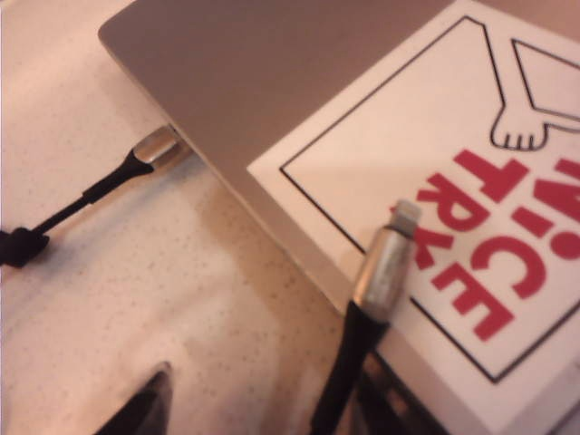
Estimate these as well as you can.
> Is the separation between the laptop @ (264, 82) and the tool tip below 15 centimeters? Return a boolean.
True
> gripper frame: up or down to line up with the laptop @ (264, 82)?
Up
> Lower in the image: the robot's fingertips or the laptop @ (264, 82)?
The robot's fingertips
